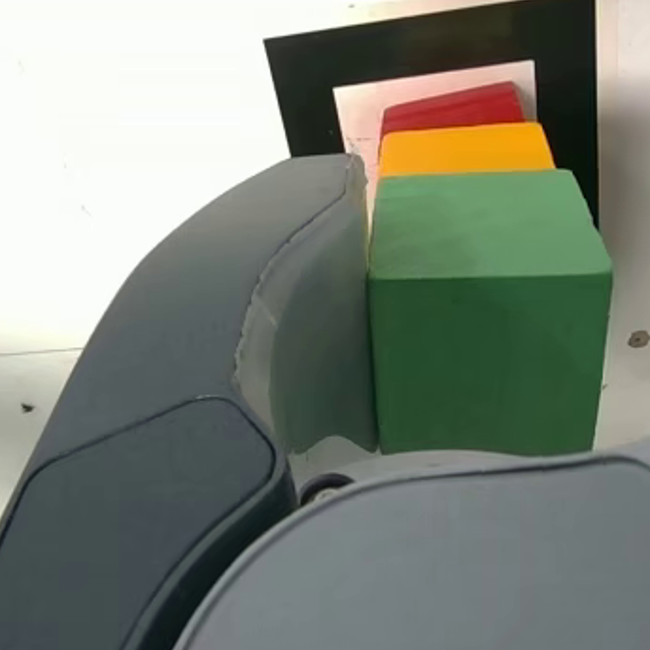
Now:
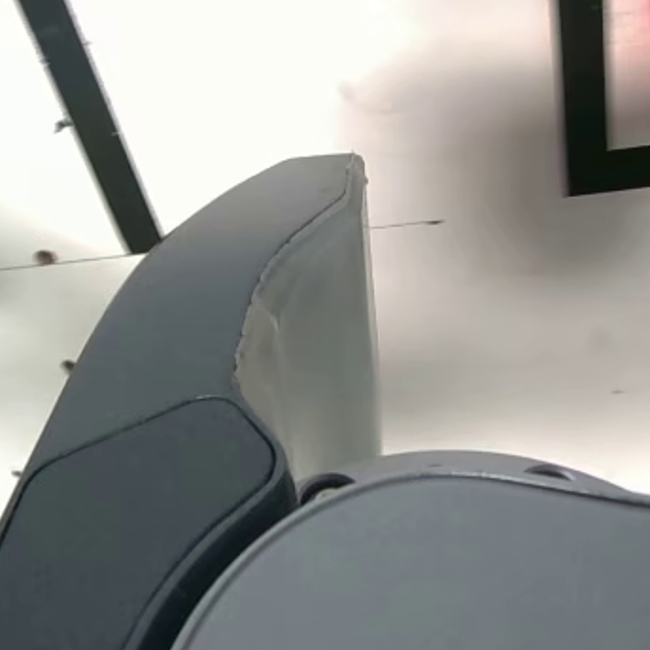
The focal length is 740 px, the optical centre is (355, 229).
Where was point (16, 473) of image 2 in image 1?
out of view
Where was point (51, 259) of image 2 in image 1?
out of view
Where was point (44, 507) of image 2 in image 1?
on the gripper
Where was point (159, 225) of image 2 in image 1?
out of view
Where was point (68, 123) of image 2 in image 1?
out of view
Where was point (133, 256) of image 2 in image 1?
out of view
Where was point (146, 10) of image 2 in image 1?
out of view
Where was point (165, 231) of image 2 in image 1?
out of view
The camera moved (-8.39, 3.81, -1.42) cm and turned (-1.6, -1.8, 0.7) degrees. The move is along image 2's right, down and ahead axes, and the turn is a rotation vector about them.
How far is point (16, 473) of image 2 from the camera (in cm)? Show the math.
Same point in image 1: out of view, so can't triangulate
Depth ≈ 42.4 cm
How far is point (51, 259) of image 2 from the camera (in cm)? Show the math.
Same point in image 1: out of view, so can't triangulate
Depth ≈ 33.3 cm
